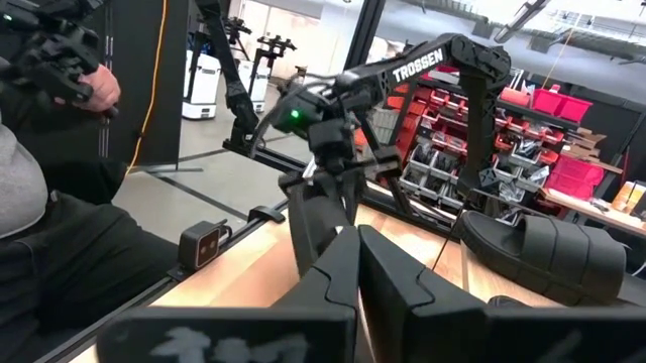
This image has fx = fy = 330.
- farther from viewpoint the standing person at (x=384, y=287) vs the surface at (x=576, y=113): No standing person visible
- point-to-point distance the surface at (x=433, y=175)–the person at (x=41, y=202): 193 cm
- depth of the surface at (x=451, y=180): 202 cm
